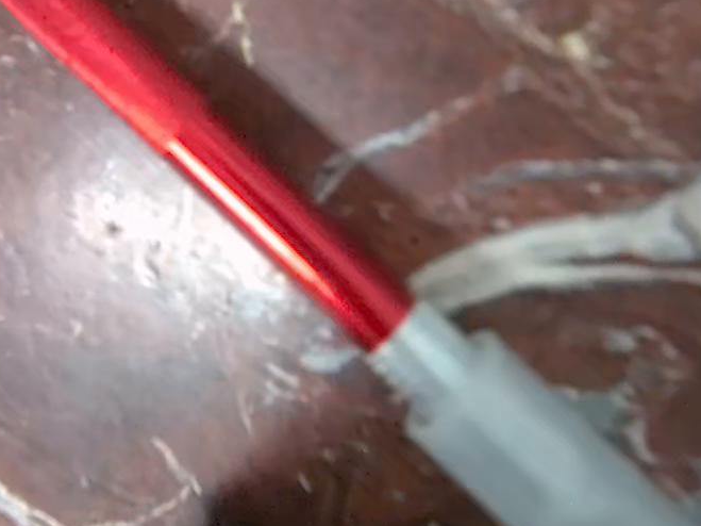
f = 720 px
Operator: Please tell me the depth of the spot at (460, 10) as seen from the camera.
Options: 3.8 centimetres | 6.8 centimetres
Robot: 6.8 centimetres
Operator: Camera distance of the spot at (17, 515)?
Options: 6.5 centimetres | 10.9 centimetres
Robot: 10.9 centimetres
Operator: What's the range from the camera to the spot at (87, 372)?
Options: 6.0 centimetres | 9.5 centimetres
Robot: 9.5 centimetres
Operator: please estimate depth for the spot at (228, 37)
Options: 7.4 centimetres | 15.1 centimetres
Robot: 7.4 centimetres
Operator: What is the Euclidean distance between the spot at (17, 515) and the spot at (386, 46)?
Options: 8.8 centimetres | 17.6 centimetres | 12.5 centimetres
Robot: 8.8 centimetres
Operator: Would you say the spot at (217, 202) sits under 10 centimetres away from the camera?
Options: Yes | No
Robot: Yes
